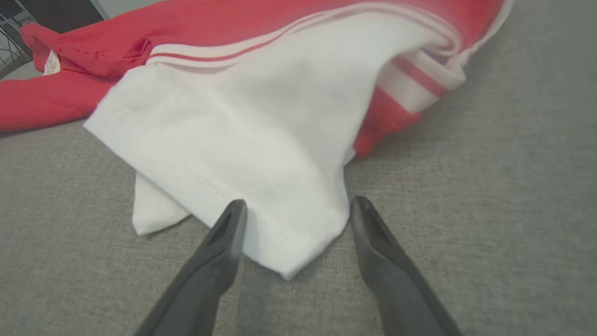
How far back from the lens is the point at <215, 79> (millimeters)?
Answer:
134 mm
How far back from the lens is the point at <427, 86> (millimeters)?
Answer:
90 mm
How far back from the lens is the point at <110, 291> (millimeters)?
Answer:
113 mm
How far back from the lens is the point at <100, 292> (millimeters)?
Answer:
114 mm
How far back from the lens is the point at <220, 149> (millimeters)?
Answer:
116 mm
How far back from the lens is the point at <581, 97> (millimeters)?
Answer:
108 mm
